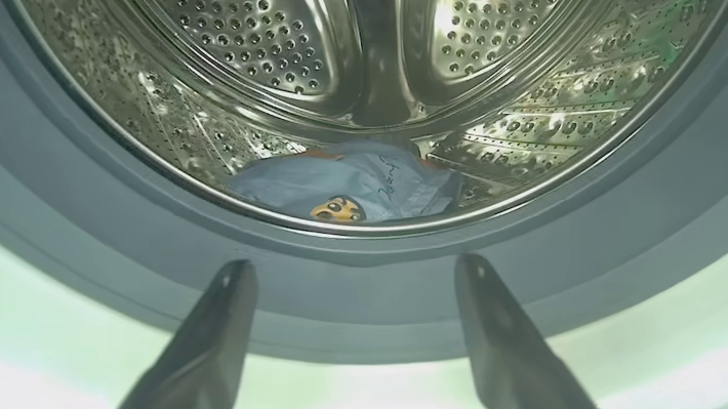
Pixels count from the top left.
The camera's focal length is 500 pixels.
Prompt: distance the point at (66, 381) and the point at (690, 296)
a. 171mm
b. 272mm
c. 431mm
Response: b

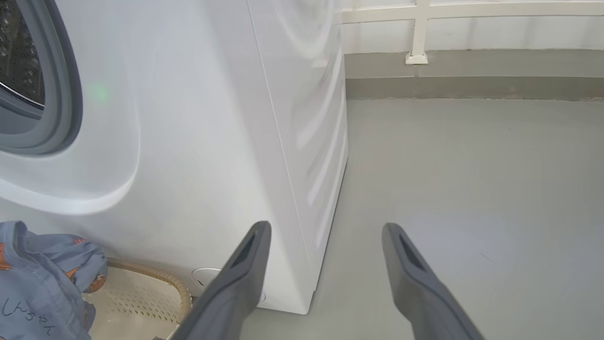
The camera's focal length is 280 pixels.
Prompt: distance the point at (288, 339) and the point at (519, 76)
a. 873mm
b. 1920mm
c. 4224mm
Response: a

